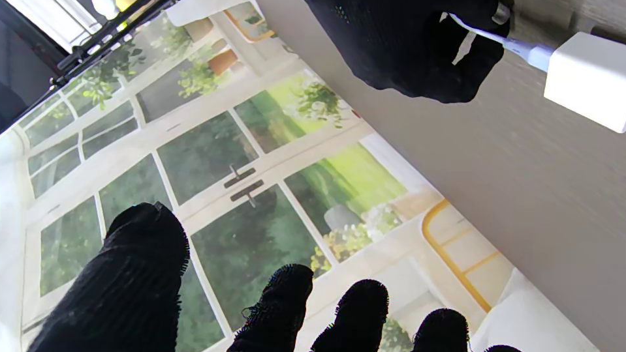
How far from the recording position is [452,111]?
40.4 centimetres

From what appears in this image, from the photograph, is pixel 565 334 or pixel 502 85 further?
pixel 565 334

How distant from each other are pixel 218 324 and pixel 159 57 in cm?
78.9

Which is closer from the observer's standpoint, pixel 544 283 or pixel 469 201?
pixel 544 283

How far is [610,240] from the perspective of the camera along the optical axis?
295 mm

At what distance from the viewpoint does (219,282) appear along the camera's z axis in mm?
611

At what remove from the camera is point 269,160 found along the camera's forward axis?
2.381 feet

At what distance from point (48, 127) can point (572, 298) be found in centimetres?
121.6

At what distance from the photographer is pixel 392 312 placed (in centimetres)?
52.2

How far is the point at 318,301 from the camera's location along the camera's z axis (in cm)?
55.6

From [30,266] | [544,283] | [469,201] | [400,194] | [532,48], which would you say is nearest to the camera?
[532,48]

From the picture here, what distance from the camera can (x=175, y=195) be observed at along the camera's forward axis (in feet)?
2.406

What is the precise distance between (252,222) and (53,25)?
304.1 centimetres

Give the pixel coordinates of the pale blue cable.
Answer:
[508,42]

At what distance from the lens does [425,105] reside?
456 millimetres

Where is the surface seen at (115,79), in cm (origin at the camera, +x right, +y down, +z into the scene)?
(-56.5, -27.5, 101.4)

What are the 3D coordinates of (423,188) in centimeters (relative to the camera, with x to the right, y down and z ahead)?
(18.9, 2.2, 62.6)

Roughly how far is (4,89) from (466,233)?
3980 mm
